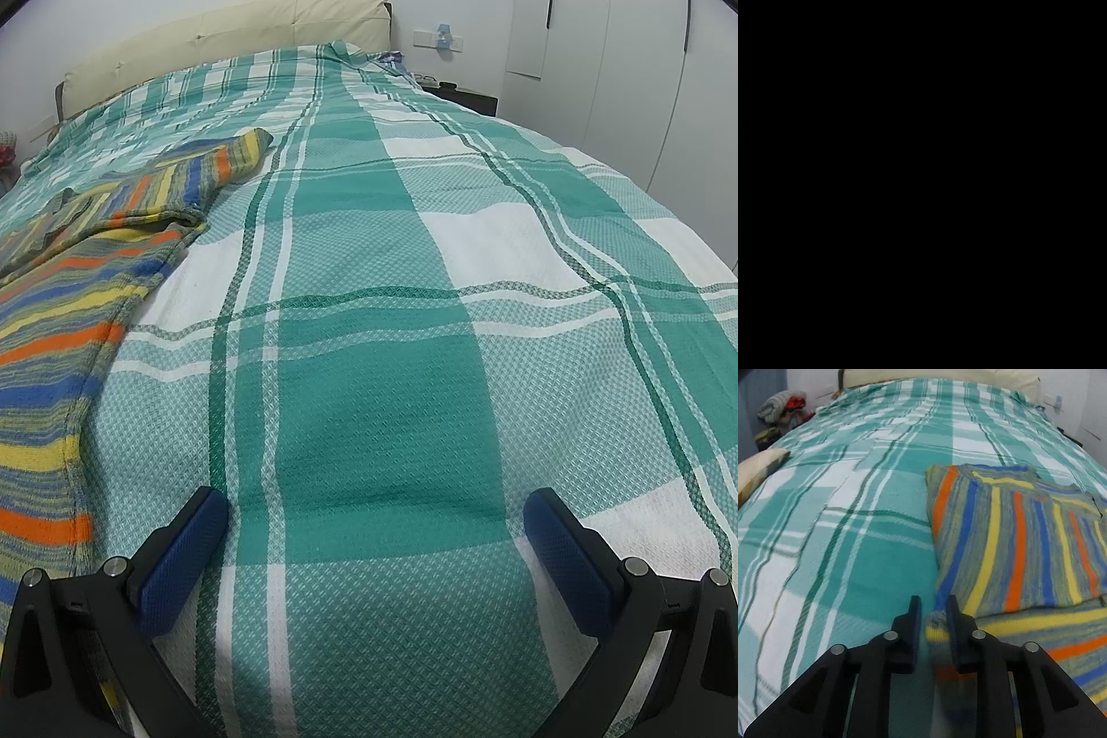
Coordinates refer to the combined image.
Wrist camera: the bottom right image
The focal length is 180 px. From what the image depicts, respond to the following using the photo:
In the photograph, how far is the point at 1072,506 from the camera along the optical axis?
0.164 m

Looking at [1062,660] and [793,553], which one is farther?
[793,553]

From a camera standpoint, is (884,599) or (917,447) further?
(917,447)

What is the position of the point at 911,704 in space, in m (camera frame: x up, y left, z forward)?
(-0.085, 0.008, 0.072)

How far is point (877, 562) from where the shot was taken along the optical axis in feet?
0.413

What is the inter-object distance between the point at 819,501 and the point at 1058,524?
10.21 inches

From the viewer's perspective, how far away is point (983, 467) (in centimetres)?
20.3

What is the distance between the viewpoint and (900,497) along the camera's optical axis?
16.9cm

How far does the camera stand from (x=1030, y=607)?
0.098 m

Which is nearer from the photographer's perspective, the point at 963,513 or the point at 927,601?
the point at 927,601

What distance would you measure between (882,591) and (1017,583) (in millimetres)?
92

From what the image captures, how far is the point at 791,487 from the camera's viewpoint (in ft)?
0.637

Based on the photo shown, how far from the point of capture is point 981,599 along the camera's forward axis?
105 millimetres

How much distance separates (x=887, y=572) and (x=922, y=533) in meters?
0.044

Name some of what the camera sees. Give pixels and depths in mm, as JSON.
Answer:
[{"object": "striped garment", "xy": [1032, 545], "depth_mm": 125}]

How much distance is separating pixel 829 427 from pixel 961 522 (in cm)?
67.1

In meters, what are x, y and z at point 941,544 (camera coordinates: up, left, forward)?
(0.007, -0.014, 0.130)

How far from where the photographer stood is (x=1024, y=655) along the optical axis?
2.29 inches
